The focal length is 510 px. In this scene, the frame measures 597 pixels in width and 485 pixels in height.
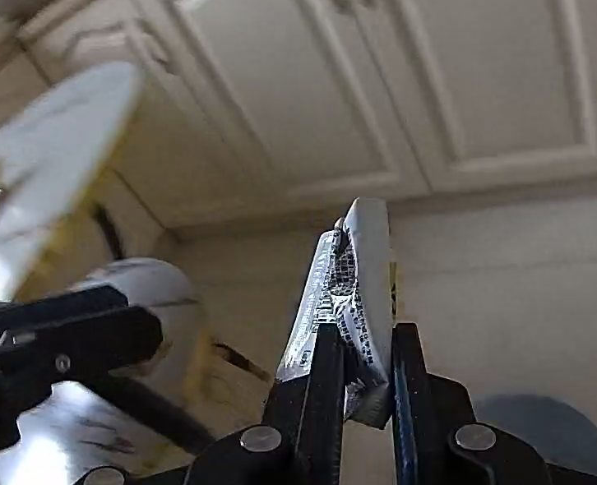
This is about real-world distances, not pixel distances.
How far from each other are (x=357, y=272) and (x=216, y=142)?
109.8 centimetres

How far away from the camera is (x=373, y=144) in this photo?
104.4 centimetres

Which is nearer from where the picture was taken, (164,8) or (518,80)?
(518,80)

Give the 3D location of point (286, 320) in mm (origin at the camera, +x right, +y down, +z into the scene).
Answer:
(-29, 179, 1164)

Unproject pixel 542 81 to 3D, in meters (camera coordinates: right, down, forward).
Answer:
(0.432, -0.287, 0.801)

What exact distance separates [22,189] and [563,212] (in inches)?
39.97

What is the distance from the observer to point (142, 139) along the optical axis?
1.242m

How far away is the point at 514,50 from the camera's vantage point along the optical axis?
773 millimetres

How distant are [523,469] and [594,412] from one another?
32.18 inches

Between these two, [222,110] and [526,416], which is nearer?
[526,416]

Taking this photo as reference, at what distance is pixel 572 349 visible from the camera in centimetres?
79.6

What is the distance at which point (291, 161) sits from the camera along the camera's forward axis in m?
1.155

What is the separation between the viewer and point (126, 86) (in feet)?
1.359

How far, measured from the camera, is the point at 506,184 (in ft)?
3.336

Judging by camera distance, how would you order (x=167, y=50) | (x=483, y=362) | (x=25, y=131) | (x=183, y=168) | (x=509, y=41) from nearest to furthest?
1. (x=25, y=131)
2. (x=509, y=41)
3. (x=483, y=362)
4. (x=167, y=50)
5. (x=183, y=168)

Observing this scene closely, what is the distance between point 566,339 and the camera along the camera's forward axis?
32.12 inches

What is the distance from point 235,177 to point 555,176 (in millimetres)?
752

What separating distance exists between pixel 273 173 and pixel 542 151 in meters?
0.614

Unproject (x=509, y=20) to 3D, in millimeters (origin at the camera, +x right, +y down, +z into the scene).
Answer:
(344, -370, 733)

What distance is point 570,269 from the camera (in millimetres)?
902

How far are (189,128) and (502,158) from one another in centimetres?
71.1

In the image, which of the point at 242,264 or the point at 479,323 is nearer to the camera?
the point at 479,323

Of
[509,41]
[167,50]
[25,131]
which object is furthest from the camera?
[167,50]
